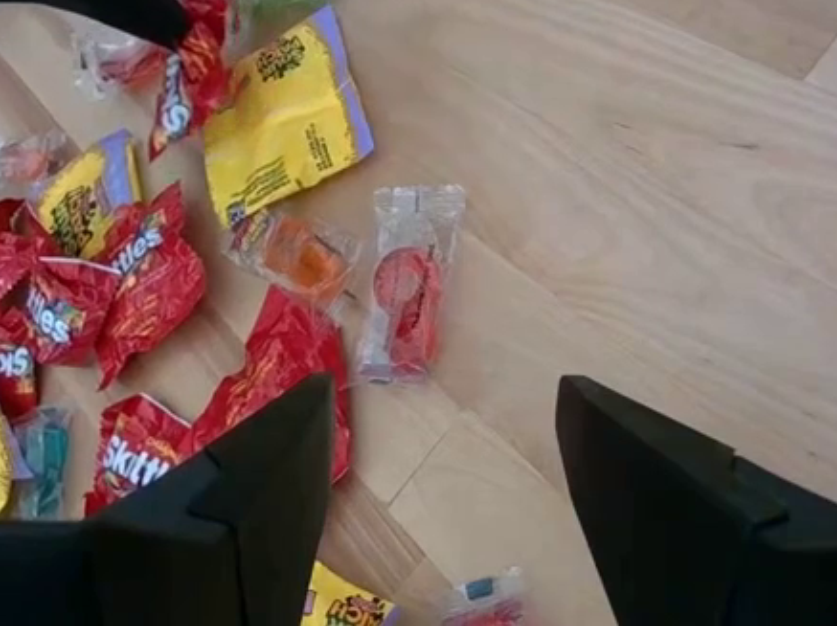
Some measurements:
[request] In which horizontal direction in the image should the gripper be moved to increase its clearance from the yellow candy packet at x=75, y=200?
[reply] right
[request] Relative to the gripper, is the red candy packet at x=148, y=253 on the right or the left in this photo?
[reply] left
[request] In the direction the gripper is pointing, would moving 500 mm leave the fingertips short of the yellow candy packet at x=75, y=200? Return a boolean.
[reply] false
